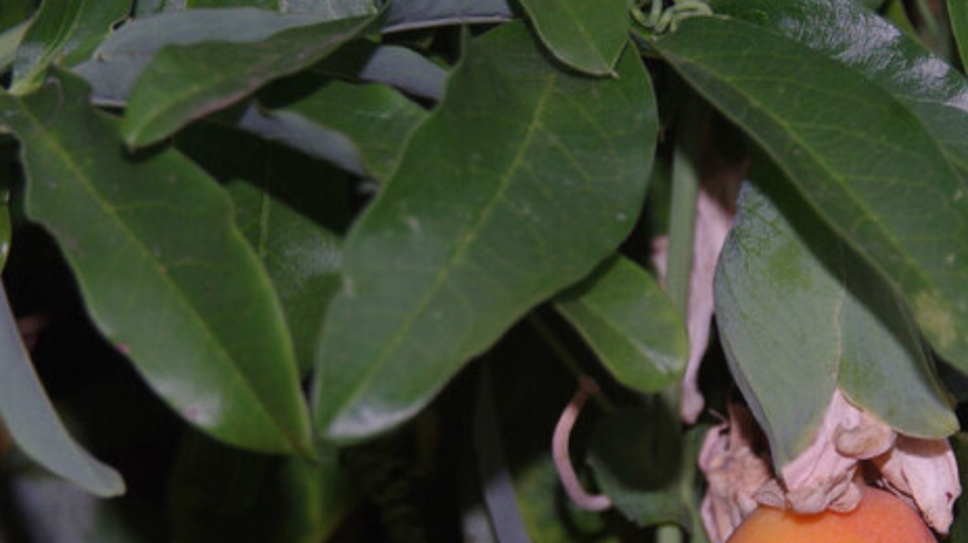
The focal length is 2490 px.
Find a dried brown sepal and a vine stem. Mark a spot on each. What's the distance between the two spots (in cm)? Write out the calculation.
Dried brown sepal: at (824, 470), depth ≈ 33.4 cm
Vine stem: at (678, 295), depth ≈ 36.3 cm
Offset in the image plane ≈ 3.1 cm
Depth offset = 36.3 - 33.4 = 2.9 cm
Distance = sqrt(offset in the image plane^2 + depth offset^2) = sqrt(3.1^2 + 2.9^2) = 4.2 cm
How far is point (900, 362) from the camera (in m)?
0.326
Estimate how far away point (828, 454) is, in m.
0.333
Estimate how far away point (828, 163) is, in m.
0.307
